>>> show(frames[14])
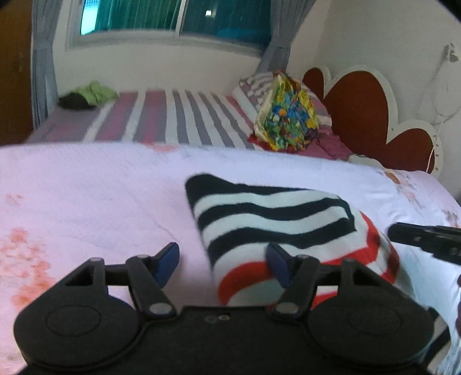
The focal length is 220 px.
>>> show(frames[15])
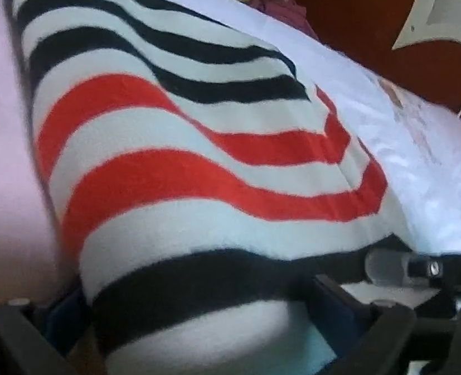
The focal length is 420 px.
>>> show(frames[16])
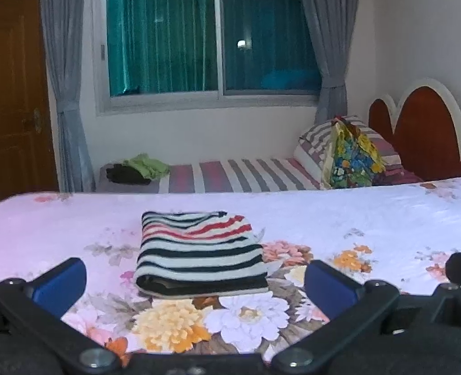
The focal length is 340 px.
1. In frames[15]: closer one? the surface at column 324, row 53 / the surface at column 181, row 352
surface at column 181, row 352
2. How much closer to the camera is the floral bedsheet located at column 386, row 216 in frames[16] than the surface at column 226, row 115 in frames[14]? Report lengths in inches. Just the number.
17.6
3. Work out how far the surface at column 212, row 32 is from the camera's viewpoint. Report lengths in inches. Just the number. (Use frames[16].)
88.0
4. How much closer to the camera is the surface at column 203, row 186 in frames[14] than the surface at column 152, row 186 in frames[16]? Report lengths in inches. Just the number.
66.3
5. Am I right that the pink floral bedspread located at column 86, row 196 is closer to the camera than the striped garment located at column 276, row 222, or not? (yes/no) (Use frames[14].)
no
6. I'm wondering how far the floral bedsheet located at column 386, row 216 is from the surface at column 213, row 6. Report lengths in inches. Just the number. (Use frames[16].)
78.8
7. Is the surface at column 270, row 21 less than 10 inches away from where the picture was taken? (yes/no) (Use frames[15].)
no
